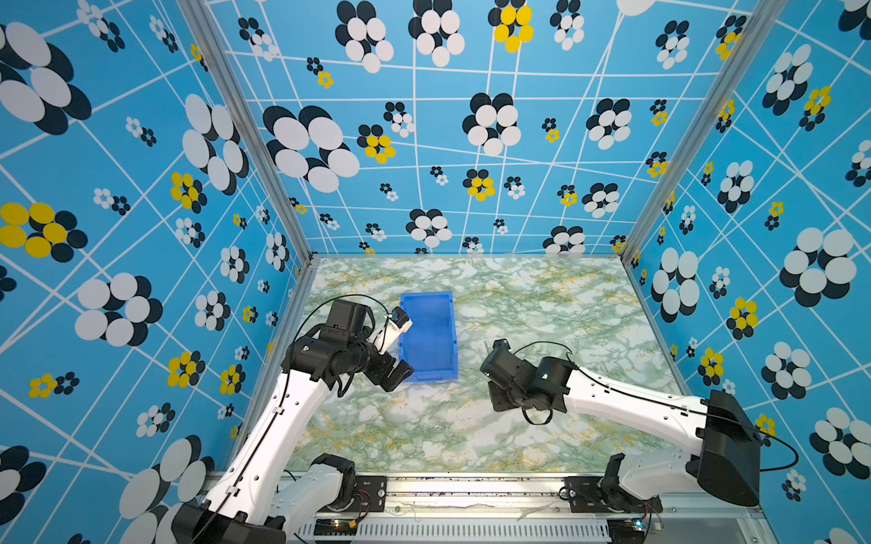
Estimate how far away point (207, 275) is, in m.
0.768
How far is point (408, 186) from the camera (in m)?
1.061
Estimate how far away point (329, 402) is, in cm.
89.2
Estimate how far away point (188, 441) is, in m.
0.719
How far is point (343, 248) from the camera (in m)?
1.249
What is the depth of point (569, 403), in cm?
53.0
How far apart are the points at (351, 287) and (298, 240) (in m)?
0.263
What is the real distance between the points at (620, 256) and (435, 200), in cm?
71.6
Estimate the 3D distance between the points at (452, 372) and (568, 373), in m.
0.387
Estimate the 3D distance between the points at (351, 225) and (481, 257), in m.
0.476
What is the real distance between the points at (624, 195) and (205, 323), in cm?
122.2
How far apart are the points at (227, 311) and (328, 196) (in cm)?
45.9
